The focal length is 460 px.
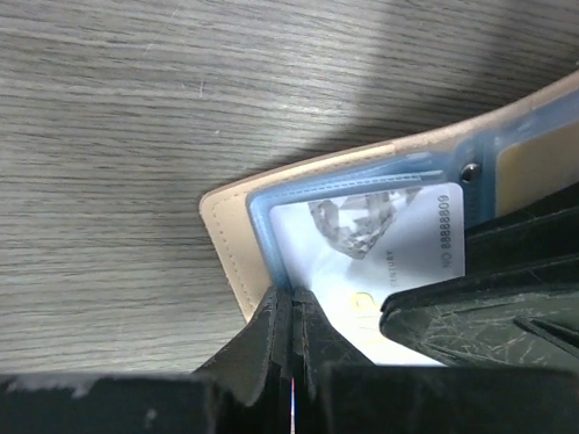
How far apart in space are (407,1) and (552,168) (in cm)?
8.2

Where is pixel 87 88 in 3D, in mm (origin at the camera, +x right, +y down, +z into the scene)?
(-47, -30, 108)

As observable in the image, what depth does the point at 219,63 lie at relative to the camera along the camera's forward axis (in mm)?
116

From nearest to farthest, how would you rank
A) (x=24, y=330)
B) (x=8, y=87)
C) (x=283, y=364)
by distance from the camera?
(x=283, y=364) → (x=8, y=87) → (x=24, y=330)

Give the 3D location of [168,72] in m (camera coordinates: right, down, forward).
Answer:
(-0.029, -0.035, 0.113)

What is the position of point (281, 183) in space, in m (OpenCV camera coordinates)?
(-0.002, -0.009, 0.133)

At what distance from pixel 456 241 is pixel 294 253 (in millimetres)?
49

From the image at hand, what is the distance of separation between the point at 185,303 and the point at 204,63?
71 millimetres

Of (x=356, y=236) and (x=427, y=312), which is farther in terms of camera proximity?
(x=356, y=236)

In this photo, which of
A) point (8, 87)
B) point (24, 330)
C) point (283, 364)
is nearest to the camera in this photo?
point (283, 364)

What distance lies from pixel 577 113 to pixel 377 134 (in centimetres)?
7.7

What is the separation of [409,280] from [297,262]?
35 millimetres

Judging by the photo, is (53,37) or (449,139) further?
(449,139)

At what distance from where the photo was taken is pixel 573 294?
9.7 centimetres

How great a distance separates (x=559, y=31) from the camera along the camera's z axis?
148 mm

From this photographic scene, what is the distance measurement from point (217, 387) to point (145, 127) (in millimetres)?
95

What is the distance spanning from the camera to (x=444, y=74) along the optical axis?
0.459 feet

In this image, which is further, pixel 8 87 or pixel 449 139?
pixel 449 139

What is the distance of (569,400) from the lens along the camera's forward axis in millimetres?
31

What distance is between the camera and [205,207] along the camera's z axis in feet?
0.427

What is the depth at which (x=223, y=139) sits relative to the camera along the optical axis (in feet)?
0.408

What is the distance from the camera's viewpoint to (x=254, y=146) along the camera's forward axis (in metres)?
0.128

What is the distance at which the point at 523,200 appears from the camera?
0.516 feet
